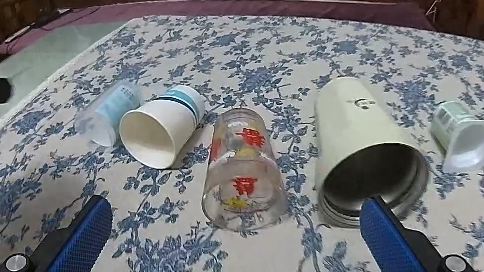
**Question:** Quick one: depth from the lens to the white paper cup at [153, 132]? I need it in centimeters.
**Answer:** 30.0 centimeters

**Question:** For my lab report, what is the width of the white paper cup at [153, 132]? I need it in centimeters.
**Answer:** 6.0 centimeters

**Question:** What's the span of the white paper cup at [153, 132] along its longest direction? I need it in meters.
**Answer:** 0.099 meters

